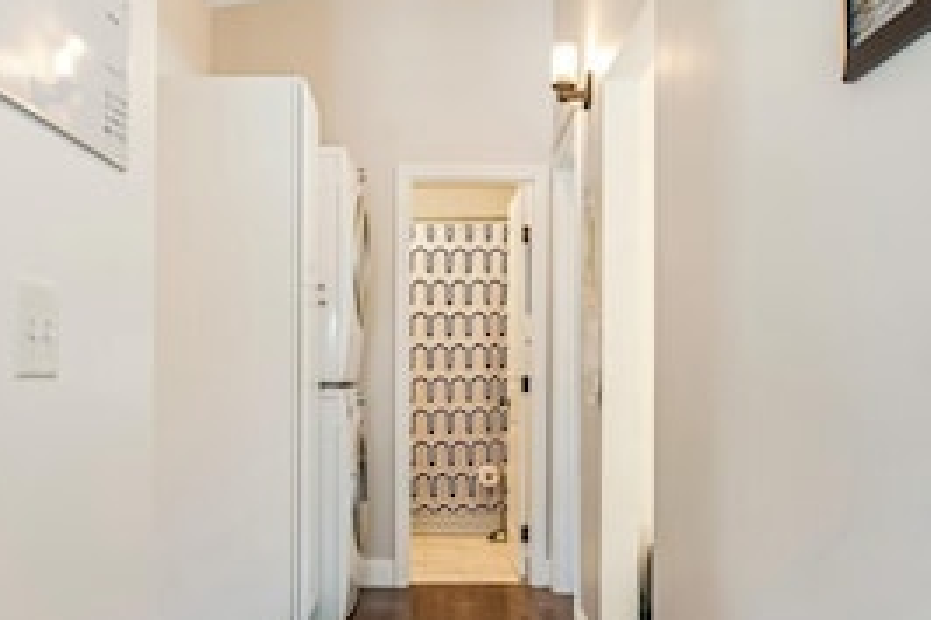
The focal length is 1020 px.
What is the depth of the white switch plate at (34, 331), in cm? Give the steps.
Edges: (37, 282), (37, 380)
Actual size: about 11.7 cm
Size in the image = 380 - 282 = 98 px
Depth = focal length * actual size / size in the image = 1020 * 11.7 / 98 = 121.8 cm
